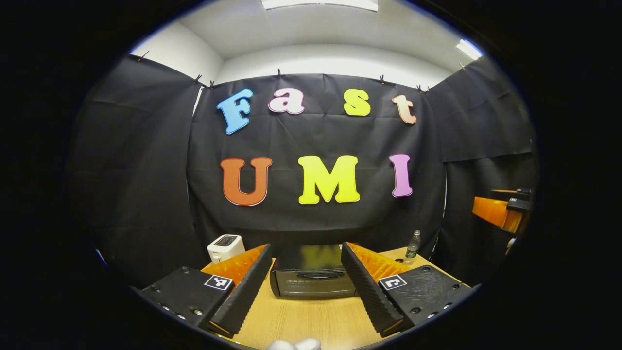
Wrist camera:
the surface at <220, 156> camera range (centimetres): 81.5
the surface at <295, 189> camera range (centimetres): 80.9
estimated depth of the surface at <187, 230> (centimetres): 66.9
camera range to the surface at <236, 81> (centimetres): 85.9
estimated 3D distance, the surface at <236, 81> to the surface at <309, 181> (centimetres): 101.5
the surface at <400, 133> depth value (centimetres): 84.9
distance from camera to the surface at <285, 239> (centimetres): 77.1
